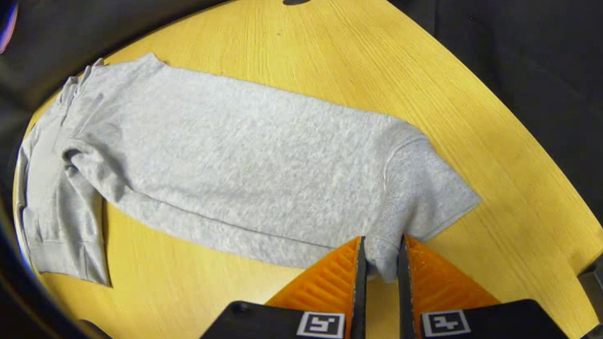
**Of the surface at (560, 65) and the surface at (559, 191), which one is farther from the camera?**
surface at (560, 65)

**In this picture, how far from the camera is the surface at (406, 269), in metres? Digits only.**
0.106

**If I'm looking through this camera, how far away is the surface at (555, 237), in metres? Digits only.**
0.119

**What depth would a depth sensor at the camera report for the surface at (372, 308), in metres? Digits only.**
0.134

